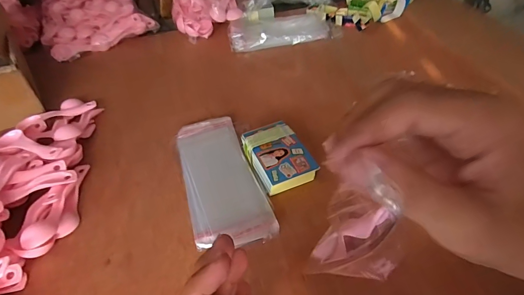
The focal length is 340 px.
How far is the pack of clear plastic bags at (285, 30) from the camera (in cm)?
71.7
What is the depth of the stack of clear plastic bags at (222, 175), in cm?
43.2
